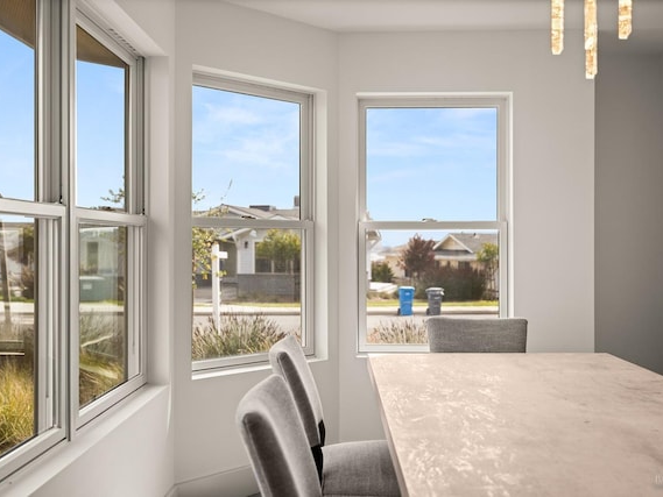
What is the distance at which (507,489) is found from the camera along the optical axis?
123 centimetres

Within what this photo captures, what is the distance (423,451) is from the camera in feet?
4.83

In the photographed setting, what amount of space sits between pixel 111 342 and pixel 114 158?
0.79 meters

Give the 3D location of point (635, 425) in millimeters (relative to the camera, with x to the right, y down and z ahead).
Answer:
(812, 473, 1681)

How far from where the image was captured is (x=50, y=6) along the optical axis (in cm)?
206

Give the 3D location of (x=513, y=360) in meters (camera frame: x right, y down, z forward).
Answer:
(0.80, 0.49, 2.77)

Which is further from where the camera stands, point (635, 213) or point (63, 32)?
point (635, 213)

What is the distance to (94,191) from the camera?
2491mm

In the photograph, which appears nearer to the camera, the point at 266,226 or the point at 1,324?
the point at 1,324

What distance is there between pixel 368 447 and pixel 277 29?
2349 millimetres

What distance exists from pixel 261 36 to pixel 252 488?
8.05 ft

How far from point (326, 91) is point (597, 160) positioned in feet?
6.26

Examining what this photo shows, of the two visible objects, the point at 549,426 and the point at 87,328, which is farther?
the point at 87,328

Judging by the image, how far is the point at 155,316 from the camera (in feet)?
9.82

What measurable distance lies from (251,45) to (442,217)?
155cm

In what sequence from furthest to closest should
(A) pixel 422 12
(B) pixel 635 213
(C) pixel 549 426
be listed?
(B) pixel 635 213 → (A) pixel 422 12 → (C) pixel 549 426

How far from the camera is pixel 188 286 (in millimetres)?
3150

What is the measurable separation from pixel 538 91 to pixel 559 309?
1.33 m

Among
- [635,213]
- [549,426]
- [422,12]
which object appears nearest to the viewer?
[549,426]

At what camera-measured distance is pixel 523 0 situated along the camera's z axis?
11.0 ft

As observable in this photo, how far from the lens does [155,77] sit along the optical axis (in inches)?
117

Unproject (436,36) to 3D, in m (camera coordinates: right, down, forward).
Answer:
(0.63, -1.28, 3.79)

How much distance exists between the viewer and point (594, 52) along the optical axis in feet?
6.72
